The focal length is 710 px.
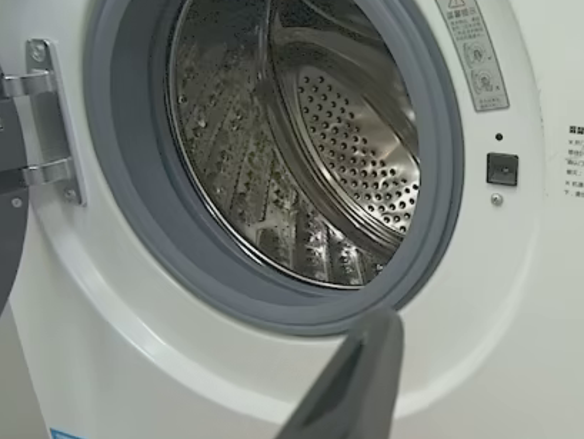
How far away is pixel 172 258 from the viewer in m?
0.637

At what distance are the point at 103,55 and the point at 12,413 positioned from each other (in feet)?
2.127

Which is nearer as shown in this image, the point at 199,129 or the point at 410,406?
the point at 410,406

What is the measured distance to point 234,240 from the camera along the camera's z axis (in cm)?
68.0

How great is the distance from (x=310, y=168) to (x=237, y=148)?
0.117m

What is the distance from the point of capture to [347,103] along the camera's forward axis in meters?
0.820

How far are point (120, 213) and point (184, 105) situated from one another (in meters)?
0.117

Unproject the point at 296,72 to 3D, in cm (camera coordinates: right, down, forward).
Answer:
(0.3, -17.1, 84.1)

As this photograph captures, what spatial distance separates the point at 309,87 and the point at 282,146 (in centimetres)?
7.7

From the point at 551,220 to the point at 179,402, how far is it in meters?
0.392

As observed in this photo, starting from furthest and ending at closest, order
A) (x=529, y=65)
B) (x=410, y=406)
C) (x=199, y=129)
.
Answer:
1. (x=199, y=129)
2. (x=410, y=406)
3. (x=529, y=65)

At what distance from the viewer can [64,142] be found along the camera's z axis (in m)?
0.644

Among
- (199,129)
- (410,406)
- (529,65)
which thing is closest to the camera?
(529,65)

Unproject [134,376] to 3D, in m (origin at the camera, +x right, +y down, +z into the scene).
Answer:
(-0.134, 0.138, 0.689)

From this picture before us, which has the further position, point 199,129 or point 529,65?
point 199,129

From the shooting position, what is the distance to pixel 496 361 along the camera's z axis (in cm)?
46.9

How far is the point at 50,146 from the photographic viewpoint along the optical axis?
639 millimetres

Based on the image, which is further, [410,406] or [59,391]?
[59,391]

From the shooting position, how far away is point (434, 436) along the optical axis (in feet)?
1.712

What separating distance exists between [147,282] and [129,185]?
0.287 feet

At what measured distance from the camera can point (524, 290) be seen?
17.35 inches

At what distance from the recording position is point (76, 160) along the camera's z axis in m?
0.648

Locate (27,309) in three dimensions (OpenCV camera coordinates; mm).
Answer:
(-232, 81, 733)
